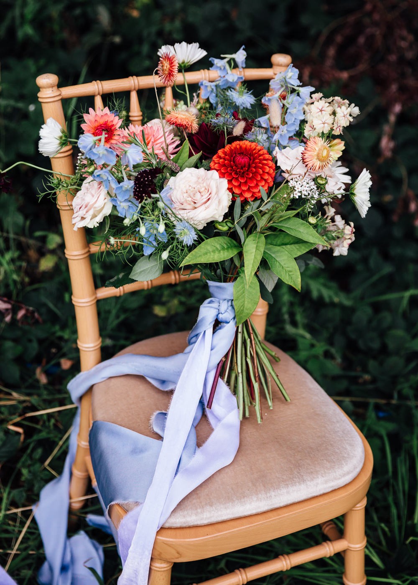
- The blush rose seen at 199,196 — depth (inches)?
- The distance from the camera to the blush rose seen at 199,196 is 38.8 in.
- Can you tell how far the spot at pixel 277,91 is from the camera (inches)?
- The depth of the spot at pixel 277,91 is 43.6 in.
- I want to know how far the bundle of stems seen at 248,371 is from the camera. Use inches.
- Relative to the camera, the bundle of stems seen at 248,371 sits at a depth of 46.3 in.
- How far off is the flower bouquet seen at 217,192 from whoever took this picture (inches)?
- The distance from the camera to the flower bouquet seen at 217,192 is 39.0 in.
- How far is the flower bouquet seen at 217,192 from the beige upholstered cushion seen at 265,449 (inches)?
- The real-world distance between the flower bouquet seen at 217,192 and the beige upholstered cushion seen at 265,449 is approximately 14.1 in.
- What's the camera's distance to the beige upholstered cushion seen at 265,449 (inches)?
- From the viewpoint of this photo, the beige upholstered cushion seen at 265,449 is 43.7 in away.
